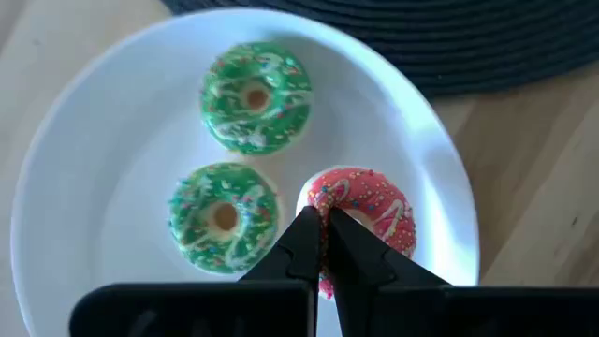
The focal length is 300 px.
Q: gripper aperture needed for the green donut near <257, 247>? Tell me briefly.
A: 4.5 centimetres wide.
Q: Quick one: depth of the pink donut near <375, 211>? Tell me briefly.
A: Estimated at 10.7 centimetres.
